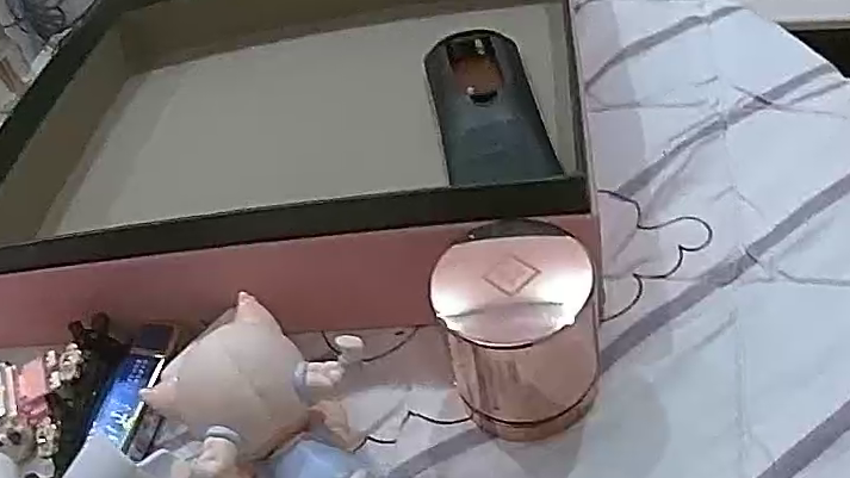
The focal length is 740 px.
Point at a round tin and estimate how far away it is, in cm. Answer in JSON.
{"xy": [514, 293], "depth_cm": 19.7}
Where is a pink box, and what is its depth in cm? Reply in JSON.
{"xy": [229, 126], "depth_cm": 36.9}
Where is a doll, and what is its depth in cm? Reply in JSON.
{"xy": [242, 385], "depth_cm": 20.0}
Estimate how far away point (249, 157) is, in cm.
34.6
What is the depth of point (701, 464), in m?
0.199
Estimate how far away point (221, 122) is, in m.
0.375
